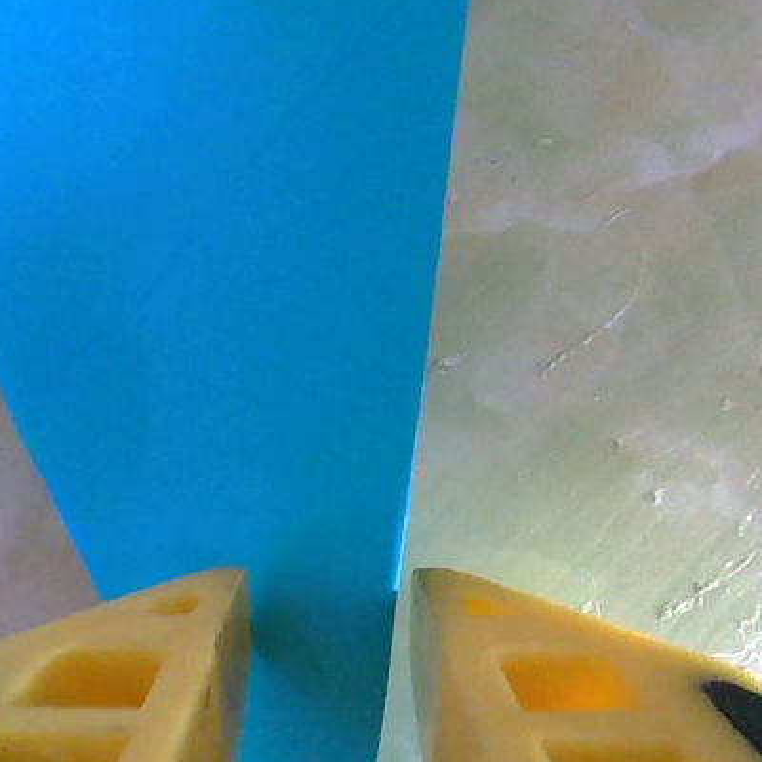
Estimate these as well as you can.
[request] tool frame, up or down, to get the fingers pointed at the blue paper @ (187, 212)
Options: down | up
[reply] up
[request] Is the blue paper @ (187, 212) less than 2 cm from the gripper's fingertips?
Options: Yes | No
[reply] No
